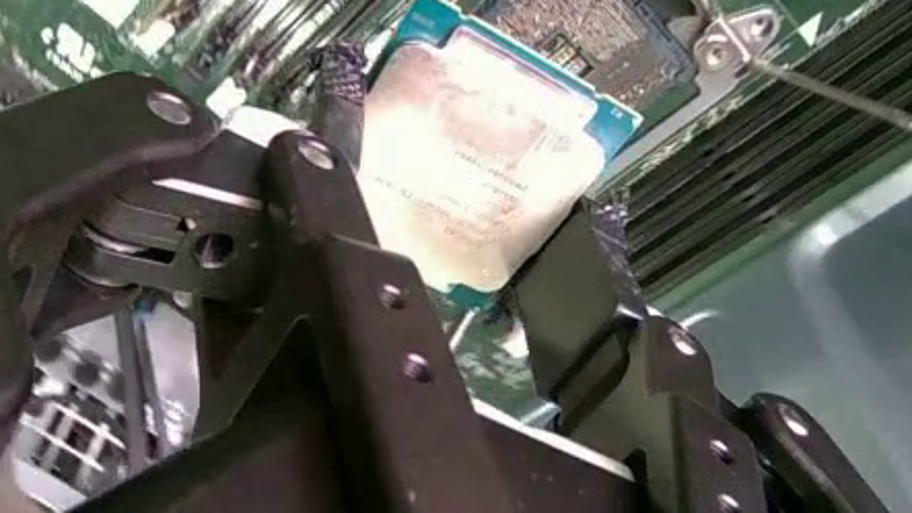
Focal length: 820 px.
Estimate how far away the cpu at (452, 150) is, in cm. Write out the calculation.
Physical size ≈ 4.2 cm
Opposite edges: (366, 98), (564, 217)
Size in pixels = √((564 − 366)² + (217 − 98)²) = 231 px
Depth = focal length × physical size ÷ size in pixels = 820 × 4.2 ÷ 231 = 14.9 cm
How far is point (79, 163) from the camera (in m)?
0.087
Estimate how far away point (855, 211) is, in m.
0.234
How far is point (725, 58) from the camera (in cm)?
20.6
